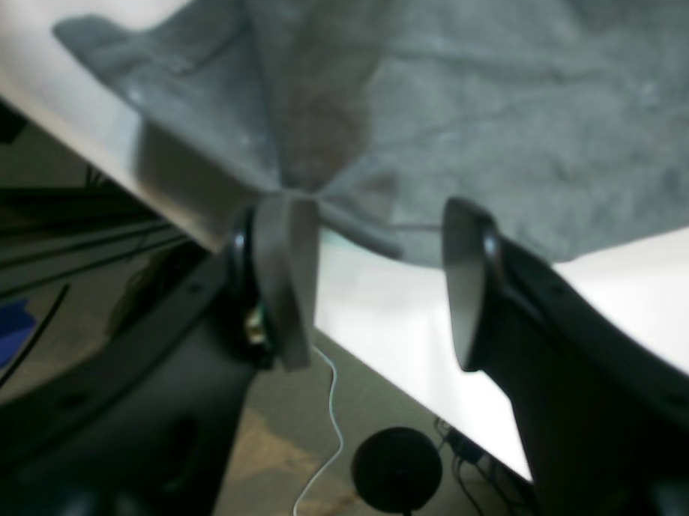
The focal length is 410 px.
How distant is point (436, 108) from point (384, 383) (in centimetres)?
86.7

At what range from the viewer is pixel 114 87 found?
0.151 metres

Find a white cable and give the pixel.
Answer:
[341, 441]

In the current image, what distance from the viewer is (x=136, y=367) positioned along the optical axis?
0.065 meters

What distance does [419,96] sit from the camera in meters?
0.138

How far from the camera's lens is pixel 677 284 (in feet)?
0.548

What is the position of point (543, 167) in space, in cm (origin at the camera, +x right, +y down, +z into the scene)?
(7.1, -3.2, 14.1)

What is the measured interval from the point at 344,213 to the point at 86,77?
10.3cm

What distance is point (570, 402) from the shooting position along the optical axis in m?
0.066

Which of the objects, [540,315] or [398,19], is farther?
[398,19]

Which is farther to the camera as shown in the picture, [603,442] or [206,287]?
[206,287]

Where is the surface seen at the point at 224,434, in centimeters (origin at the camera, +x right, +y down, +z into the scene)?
(-2.4, 3.6, 8.6)

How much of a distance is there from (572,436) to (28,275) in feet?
1.114

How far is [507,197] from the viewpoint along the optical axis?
5.56 inches

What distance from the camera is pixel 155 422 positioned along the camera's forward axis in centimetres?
6.6

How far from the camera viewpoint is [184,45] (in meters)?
0.151

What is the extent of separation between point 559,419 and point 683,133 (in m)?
0.153

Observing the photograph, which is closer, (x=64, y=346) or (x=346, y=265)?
(x=346, y=265)
